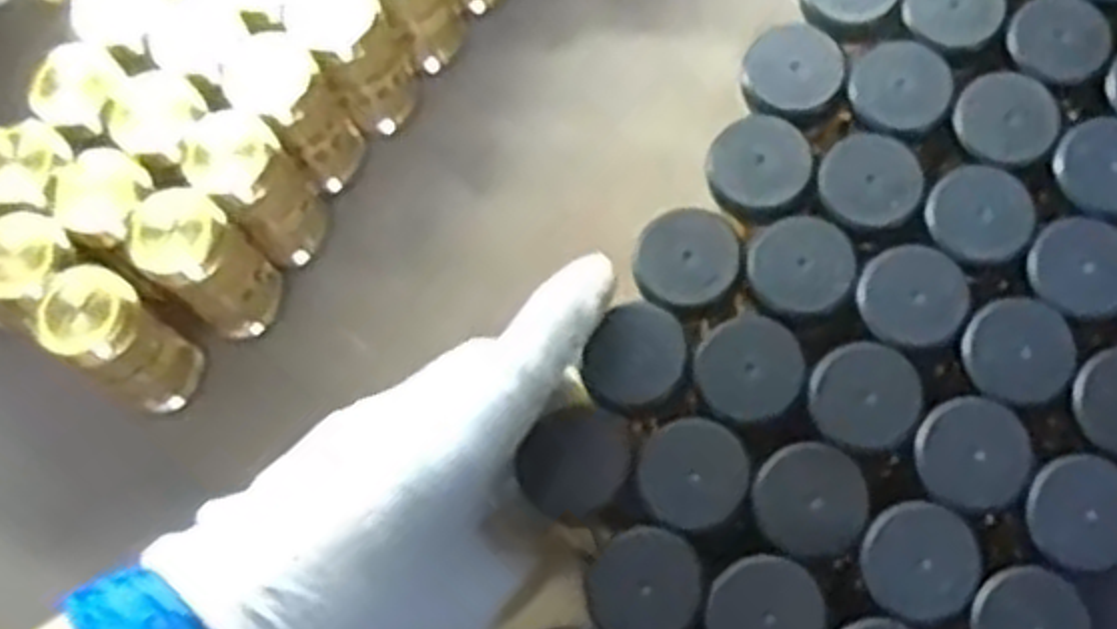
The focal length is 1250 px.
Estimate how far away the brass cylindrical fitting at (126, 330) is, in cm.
43.4
